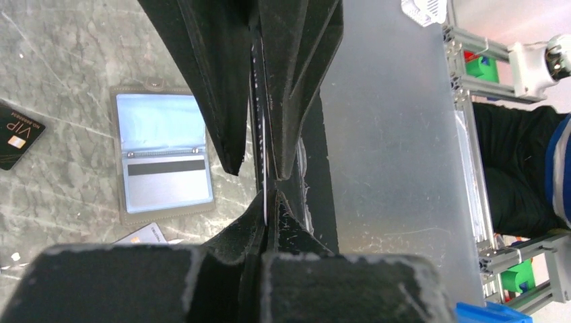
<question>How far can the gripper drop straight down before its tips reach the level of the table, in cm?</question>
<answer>23.9</answer>
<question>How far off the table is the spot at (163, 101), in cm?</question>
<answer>2.8</answer>
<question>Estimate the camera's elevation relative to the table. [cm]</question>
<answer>37.4</answer>
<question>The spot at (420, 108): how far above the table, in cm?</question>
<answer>0.0</answer>
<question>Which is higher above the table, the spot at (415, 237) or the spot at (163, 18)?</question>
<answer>spot at (163, 18)</answer>
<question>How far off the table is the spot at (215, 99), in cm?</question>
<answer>26.5</answer>
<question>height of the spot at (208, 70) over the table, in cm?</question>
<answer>27.1</answer>
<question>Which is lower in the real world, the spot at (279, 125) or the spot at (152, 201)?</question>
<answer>spot at (152, 201)</answer>
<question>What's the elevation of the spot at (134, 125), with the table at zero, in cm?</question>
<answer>1.9</answer>
